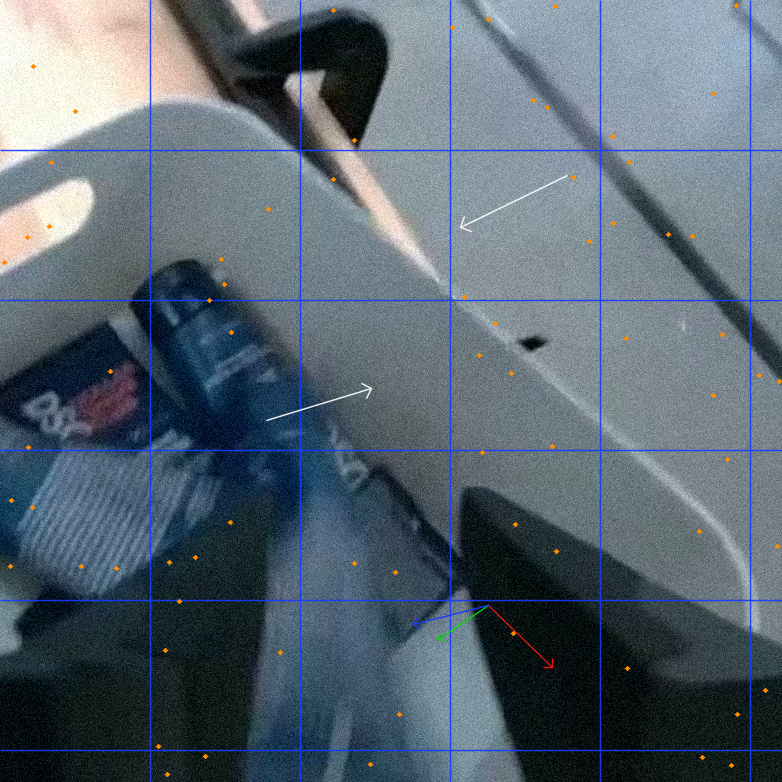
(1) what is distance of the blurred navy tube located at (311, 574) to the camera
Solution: The depth is 7.1 inches.
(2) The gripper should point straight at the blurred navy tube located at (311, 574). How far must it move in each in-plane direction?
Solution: Just 0.3 inches to the left and 2.0 inches down.
